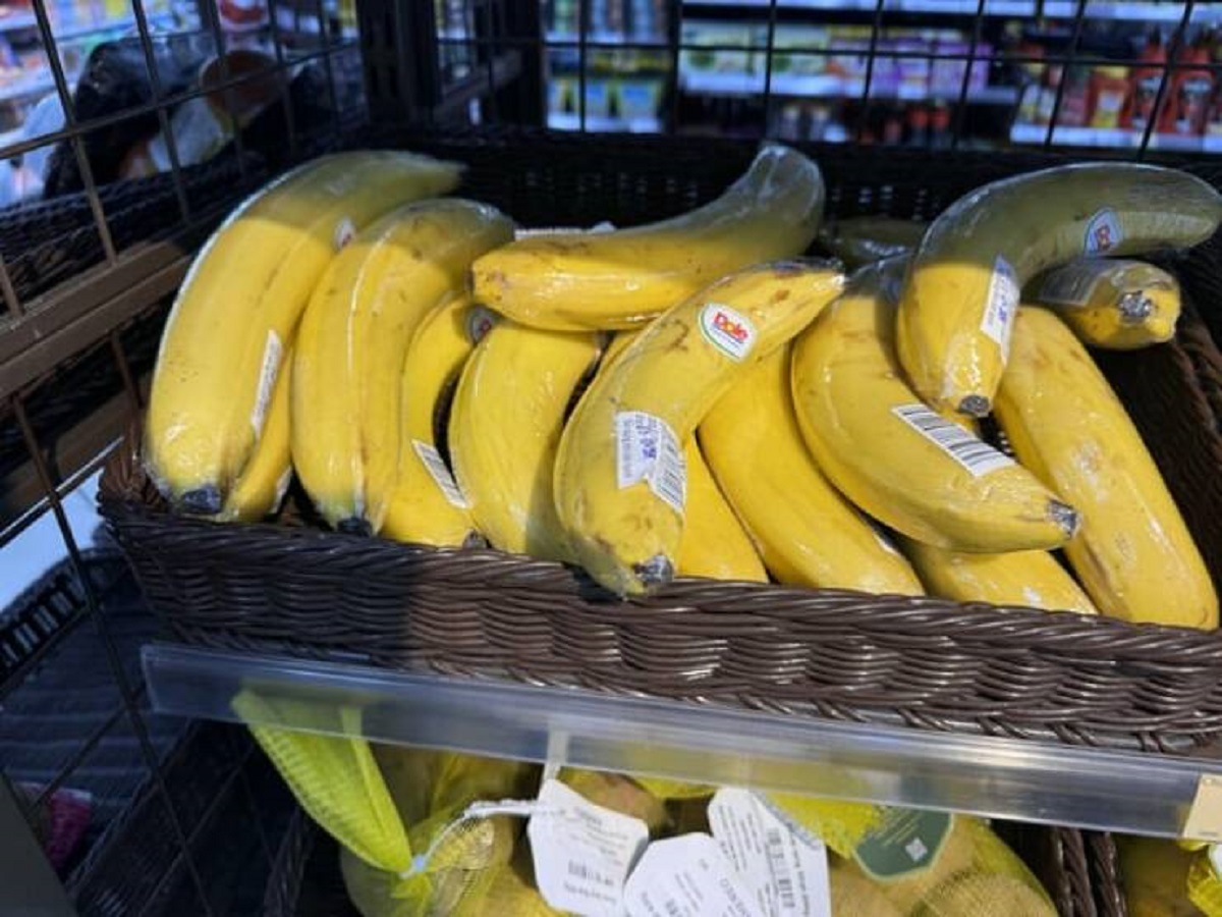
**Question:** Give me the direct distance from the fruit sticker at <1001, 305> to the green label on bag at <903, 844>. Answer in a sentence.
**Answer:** It comes to 24.7 centimeters.

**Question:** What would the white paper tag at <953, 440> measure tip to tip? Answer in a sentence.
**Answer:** It measures roughly 4.8 centimeters.

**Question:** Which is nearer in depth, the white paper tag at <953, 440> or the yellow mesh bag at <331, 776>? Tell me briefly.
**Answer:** The white paper tag.

